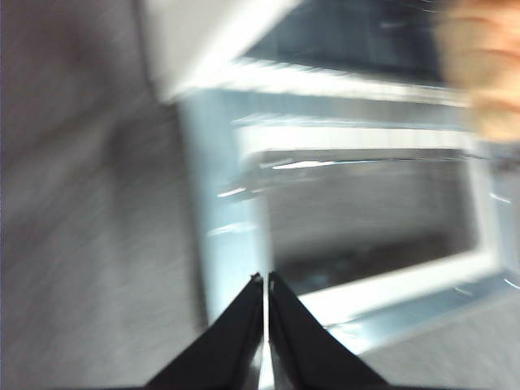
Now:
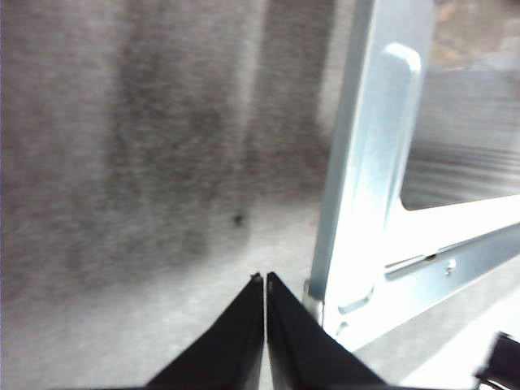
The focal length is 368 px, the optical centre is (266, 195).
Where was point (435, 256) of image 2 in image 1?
[337, 322]
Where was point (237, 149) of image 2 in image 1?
[192, 280]
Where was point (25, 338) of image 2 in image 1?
out of view
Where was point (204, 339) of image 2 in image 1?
on the gripper
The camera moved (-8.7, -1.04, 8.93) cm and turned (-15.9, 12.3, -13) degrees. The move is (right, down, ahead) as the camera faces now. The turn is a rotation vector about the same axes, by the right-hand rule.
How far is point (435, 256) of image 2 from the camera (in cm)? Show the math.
Same point in image 1: (337, 322)
Lens distortion: small
Without the rotation = (337, 322) rotated by (15.9, -12.3, 13) degrees = (239, 218)
Disparity in x = 239 - 435 = -196 px
Pixels from centre = 239 - 266 = -27 px
Depth = (focal length * move right - pixels from centre * move ahead) / disparity = (368 * (-8.7) - (-27) * 8.93) / (-196) = (-3201.6 - (-241.11)) / (-196) = -2960.49 / (-196) = 15.1 cm
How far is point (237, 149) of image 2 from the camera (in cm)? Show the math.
Same point in image 1: (192, 280)
Lens distortion: small
Without the rotation = (192, 280) rotated by (15.9, -12.3, 13) degrees = (100, 150)
Disparity in x = 100 - 237 = -137 px
Pixels from centre = 100 - 266 = -166 px
Depth = (focal length * move right - pixels from centre * move ahead) / disparity = (368 * (-8.7) - (-166) * 8.93) / (-137) = (-3201.6 - (-1482.38)) / (-137) = -1719.22 / (-137) = 12.5 cm
